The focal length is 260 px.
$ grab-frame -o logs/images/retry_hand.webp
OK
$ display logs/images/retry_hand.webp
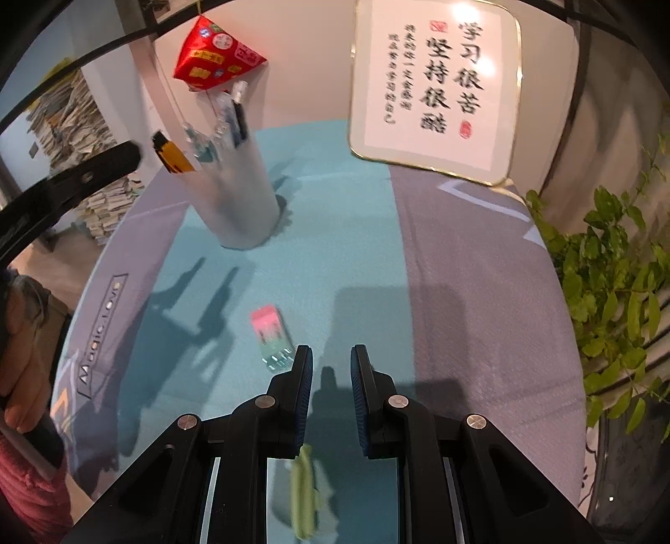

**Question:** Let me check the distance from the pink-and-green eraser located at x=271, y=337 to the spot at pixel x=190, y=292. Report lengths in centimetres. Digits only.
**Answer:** 10.3

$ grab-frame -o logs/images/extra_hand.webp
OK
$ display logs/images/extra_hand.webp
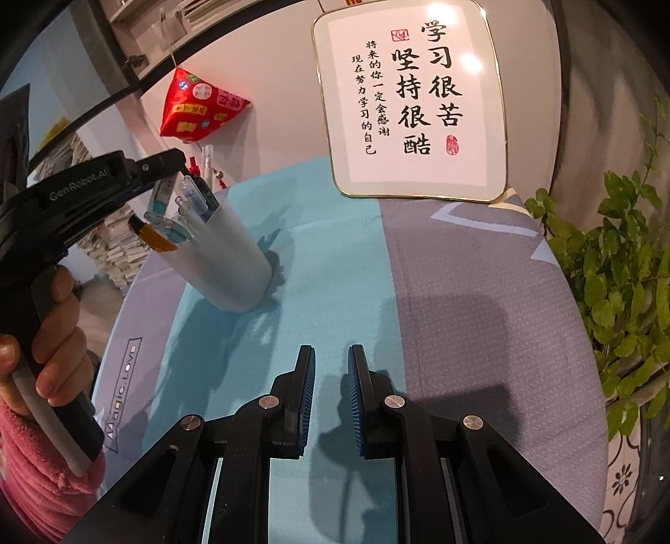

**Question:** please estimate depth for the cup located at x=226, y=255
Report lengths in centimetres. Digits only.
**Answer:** 19.2

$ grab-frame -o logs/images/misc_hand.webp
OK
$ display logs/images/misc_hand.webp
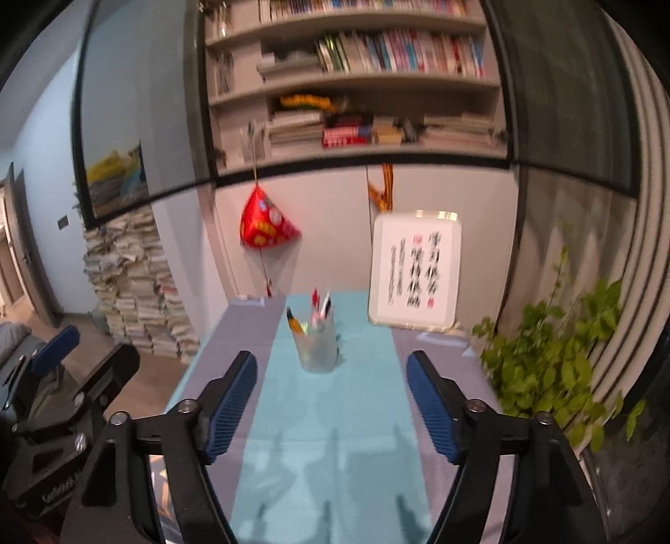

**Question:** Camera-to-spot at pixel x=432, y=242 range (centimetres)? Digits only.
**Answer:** 49.8

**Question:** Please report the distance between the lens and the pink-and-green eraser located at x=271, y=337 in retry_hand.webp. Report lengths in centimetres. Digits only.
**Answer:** 17.2

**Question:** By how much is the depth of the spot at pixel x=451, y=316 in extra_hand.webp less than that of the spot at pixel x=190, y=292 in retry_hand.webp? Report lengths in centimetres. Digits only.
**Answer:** 4.4

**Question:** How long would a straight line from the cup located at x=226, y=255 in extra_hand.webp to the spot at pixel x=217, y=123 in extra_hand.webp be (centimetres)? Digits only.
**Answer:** 45.2

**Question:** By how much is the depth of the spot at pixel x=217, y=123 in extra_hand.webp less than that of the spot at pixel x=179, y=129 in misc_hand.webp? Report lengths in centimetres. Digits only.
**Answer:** 12.6

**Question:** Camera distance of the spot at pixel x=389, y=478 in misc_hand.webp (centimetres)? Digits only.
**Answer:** 25.6

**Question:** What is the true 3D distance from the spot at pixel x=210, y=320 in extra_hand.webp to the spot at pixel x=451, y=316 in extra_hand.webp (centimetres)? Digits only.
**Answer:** 22.3

